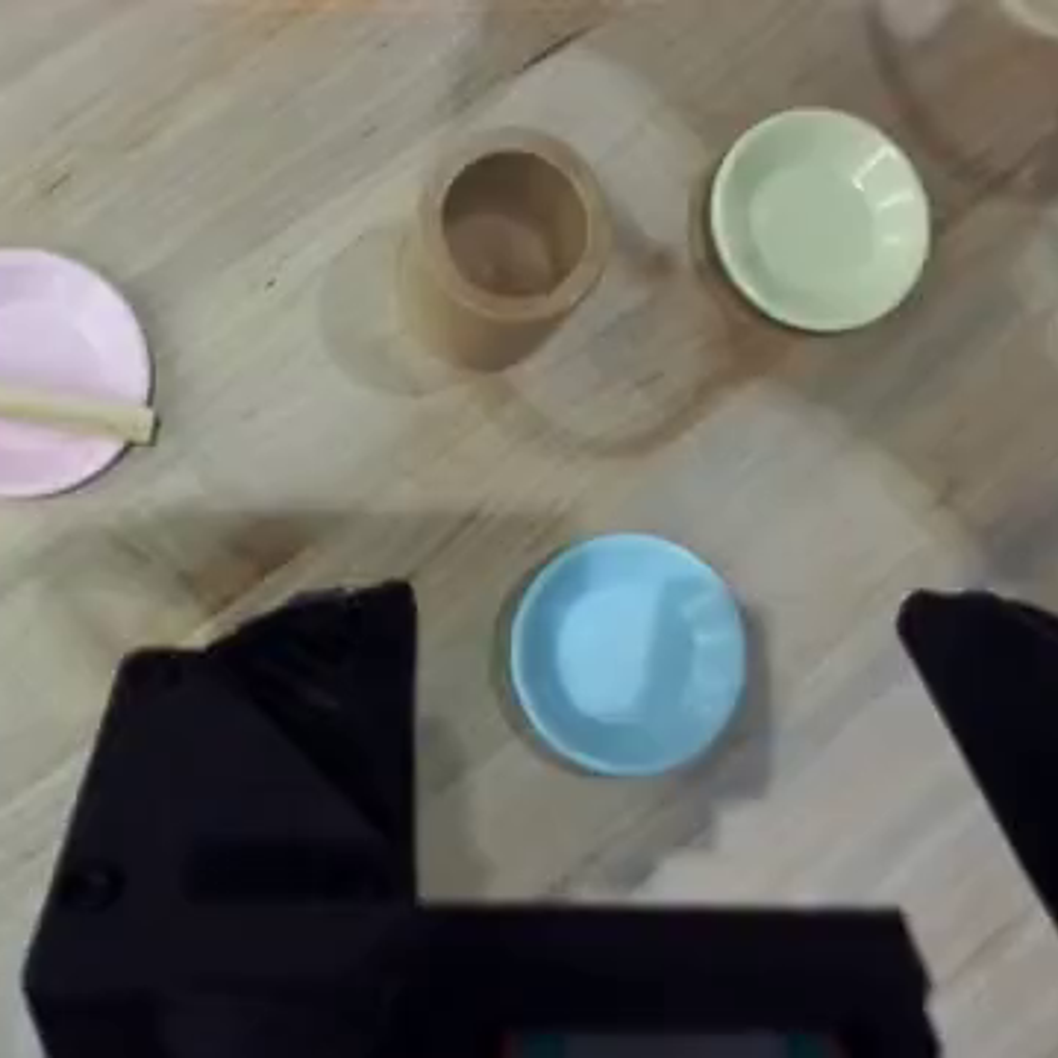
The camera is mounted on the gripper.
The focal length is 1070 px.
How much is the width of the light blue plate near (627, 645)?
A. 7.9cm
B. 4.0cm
A. 7.9cm
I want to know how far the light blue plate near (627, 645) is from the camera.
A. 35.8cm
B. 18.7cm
A. 35.8cm
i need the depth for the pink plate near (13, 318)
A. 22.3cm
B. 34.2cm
B. 34.2cm
